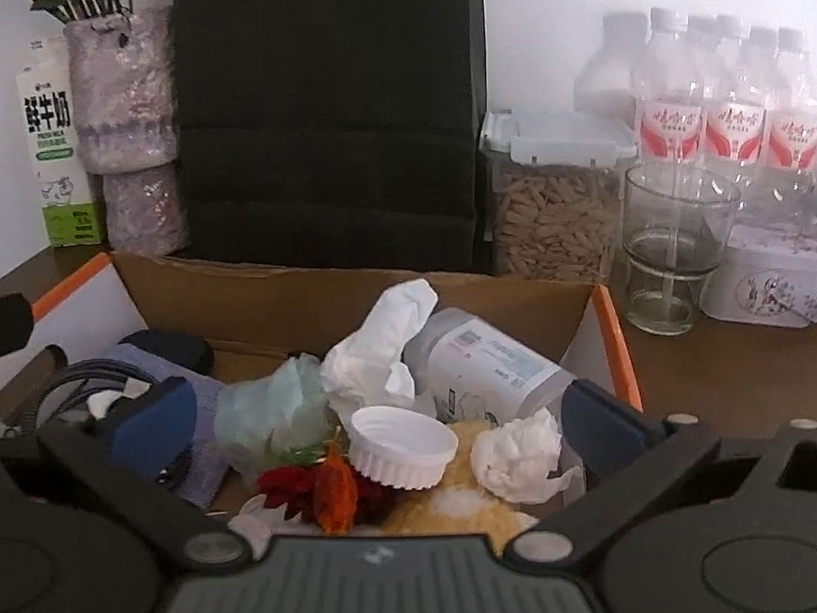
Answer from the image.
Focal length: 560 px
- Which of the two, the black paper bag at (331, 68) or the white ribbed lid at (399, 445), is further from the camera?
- The black paper bag is deeper.
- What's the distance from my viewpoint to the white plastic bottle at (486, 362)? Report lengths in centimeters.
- Roughly 25.1 cm.
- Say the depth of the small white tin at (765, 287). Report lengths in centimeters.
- Estimated at 35.6 cm.
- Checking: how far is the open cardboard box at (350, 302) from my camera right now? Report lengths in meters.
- Roughly 0.339 m.
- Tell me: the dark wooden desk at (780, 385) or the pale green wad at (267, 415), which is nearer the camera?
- The pale green wad is in front.
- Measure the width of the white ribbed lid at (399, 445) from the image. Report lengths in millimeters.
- It's about 39 mm across.
